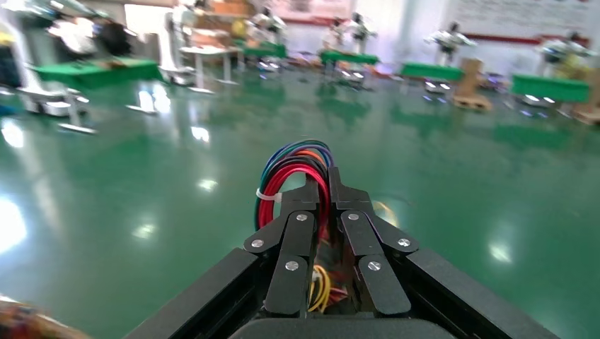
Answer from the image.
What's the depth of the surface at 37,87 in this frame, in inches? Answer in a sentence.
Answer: Measured from the camera, the surface at 37,87 is 128.2 in away.
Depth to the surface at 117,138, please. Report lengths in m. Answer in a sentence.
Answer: The camera sees the surface at 117,138 at a depth of 2.983 m.
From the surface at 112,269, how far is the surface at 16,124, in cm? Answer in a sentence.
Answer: The distance from the surface at 112,269 to the surface at 16,124 is 272.0 cm.
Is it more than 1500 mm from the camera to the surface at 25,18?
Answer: yes
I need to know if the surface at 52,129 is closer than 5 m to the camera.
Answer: yes
